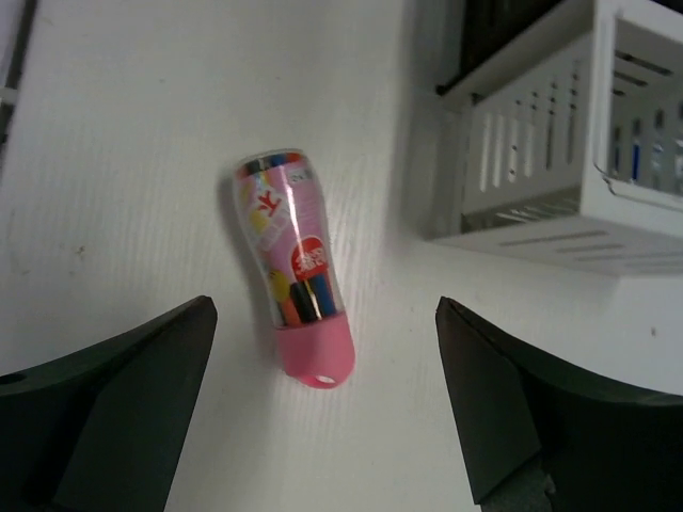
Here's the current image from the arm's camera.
Is the white organiser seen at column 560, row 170 left or right of the gripper, and by how much?
(1) left: 10 centimeters
(2) right: 10 centimeters
Answer:
2
What distance separates the white organiser from the camera?
(1) 19 centimeters
(2) 28 centimeters
Answer:
1
